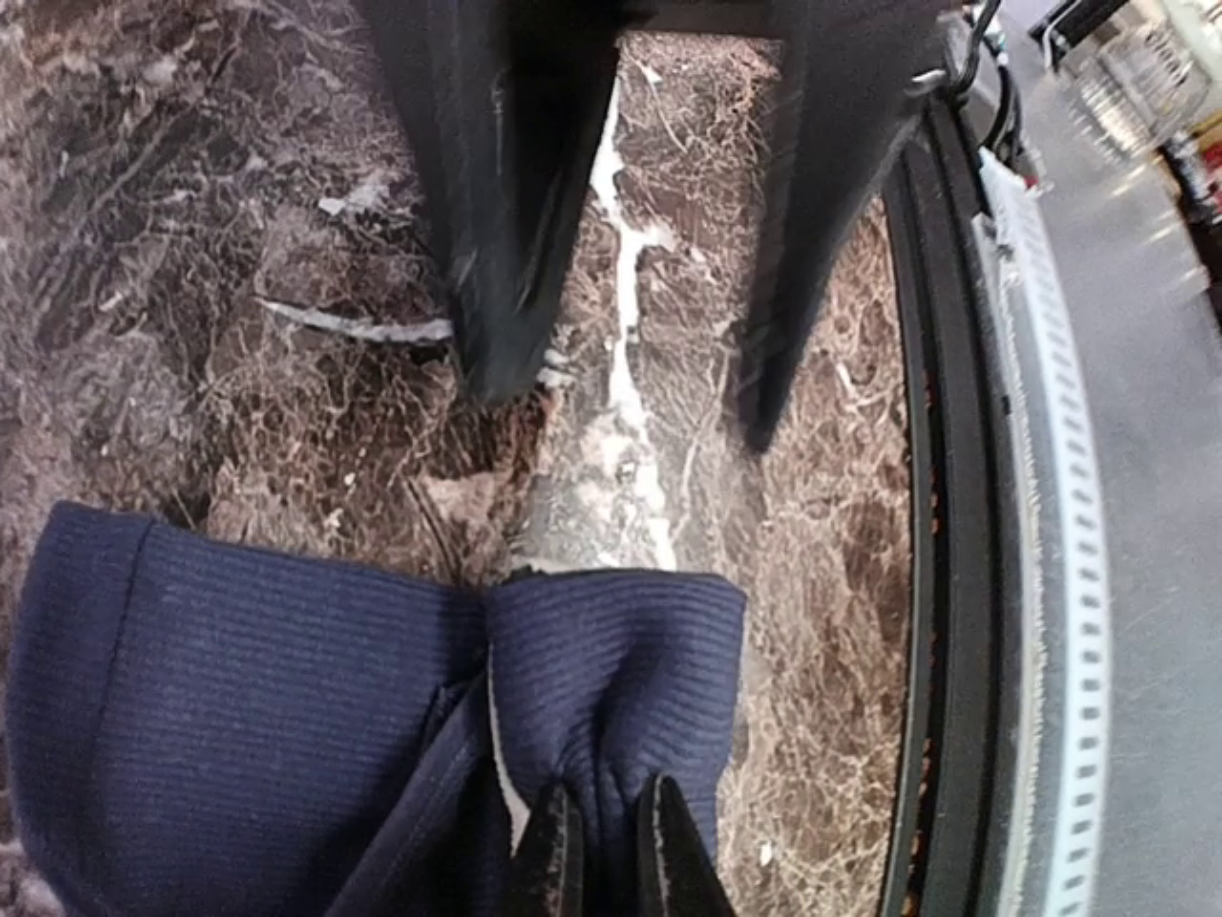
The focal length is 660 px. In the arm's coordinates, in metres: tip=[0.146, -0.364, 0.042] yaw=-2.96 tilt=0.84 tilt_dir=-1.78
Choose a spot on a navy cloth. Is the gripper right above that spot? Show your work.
Navy cloth: pixel (252, 734)
Where the gripper would land: (610, 808)
Offset right in the picture ≈ -0.056 m
Offset up in the picture ≈ 0.008 m
Picture right, in the arm's axes = (cos(yaw), sin(yaw)) = (cos(-2.96), sin(-2.96)) = (-0.984, -0.181)
Picture up, in the arm's axes = (-sin(yaw), cos(yaw)) = (0.181, -0.984)
Move = offset right · picture right + offset up · picture up = -0.056 · (-0.984, -0.181) + 0.008 · (0.181, -0.984) = (0.057, 0.002) m
Goal = tip + move = (0.146, -0.364) + (0.057, 0.002) = (0.203, -0.362) m
Distance to move = √(0.057² + 0.002²) = 0.057 m
Lined up (within 0.02 m)? 0.057 ≥ 0.02, so no
